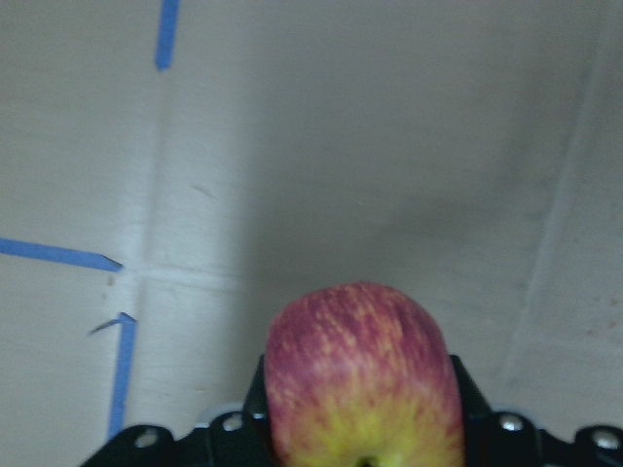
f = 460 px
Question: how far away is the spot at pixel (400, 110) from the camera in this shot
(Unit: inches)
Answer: 10.2 in

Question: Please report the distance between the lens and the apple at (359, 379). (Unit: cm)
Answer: 11.2 cm

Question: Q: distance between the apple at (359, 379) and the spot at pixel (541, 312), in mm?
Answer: 212 mm

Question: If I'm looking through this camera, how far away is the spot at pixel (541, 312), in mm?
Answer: 280 mm

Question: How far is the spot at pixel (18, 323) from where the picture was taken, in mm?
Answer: 294 mm

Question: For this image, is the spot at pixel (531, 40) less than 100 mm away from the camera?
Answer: No

